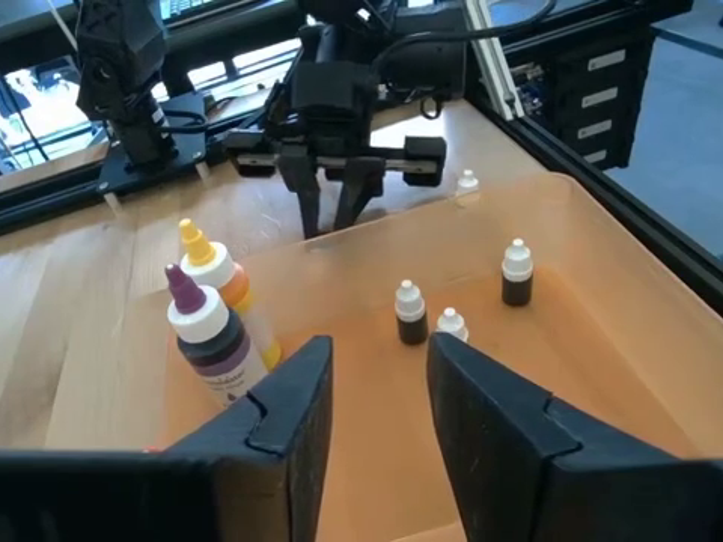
Q1. Assess if point (675,115) is at a larger distance from the camera than point (567,50). Return a boolean.
A1. True

Q2. Find the distance between point (577,160) and the camera. A rough figure will do.
A2. Roughly 418 mm.

Q3. What distance separates point (463,325) from the camera? A rough figure will do.
A3. Depth: 268 mm.

